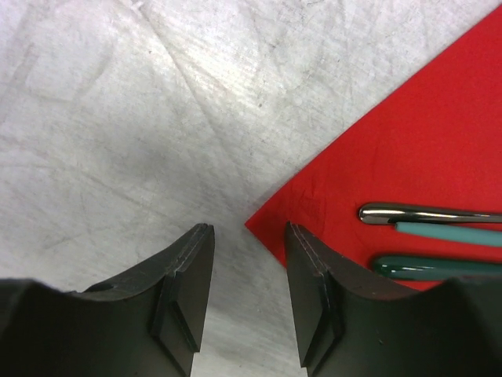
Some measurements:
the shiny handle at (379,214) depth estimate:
15.2 cm.
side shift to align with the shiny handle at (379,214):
Right by 6.7 cm.
